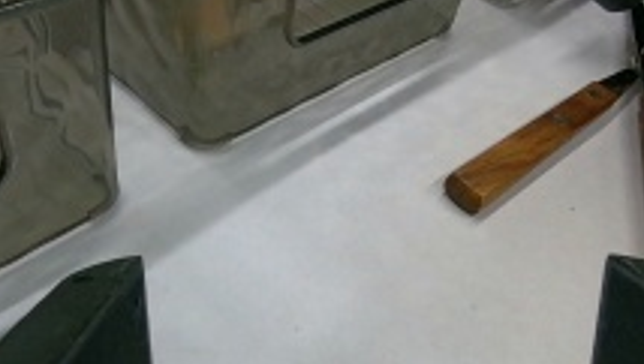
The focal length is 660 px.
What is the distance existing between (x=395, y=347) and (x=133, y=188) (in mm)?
97

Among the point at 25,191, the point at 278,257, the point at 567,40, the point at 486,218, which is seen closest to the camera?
the point at 25,191

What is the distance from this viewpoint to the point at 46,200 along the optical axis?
0.177 meters

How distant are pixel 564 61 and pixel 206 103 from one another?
18.1 cm

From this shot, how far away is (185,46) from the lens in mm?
201

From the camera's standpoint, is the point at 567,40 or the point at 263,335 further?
the point at 567,40

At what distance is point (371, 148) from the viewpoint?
0.244 metres

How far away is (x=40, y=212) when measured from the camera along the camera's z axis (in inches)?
7.02

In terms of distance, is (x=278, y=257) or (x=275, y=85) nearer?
(x=278, y=257)

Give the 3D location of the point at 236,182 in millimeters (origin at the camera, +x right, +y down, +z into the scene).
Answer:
(-29, 0, 220)

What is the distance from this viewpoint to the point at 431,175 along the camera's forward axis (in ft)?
0.783

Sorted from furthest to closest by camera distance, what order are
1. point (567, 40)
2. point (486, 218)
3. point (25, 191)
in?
point (567, 40)
point (486, 218)
point (25, 191)

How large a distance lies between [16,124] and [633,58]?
284 millimetres

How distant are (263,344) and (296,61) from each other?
102 millimetres

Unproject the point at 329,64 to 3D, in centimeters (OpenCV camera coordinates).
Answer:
(0.3, -4.3, 24.8)

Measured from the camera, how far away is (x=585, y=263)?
0.724ft

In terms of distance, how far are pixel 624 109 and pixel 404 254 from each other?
0.144 meters

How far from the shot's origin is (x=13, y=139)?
0.156m

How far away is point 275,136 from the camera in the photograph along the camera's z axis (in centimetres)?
23.9

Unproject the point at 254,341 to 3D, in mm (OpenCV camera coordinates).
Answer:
(-19, 44, 178)

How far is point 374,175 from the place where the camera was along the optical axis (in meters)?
0.234

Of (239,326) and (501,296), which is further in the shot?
(501,296)

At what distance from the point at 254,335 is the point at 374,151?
3.61 inches
